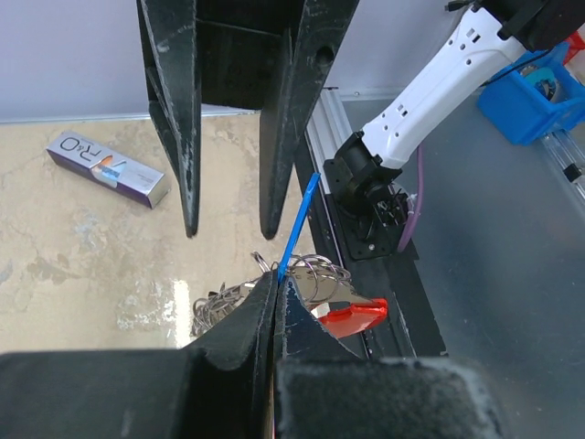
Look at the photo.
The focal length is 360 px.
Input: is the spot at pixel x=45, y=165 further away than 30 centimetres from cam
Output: yes
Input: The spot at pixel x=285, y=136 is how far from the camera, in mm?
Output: 146 millimetres
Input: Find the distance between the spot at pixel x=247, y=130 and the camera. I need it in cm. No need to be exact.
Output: 68 centimetres
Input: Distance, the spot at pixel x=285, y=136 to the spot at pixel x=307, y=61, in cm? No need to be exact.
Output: 3 centimetres
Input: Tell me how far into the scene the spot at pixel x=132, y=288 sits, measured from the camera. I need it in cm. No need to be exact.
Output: 50 centimetres
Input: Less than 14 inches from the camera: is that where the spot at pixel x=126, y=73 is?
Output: no
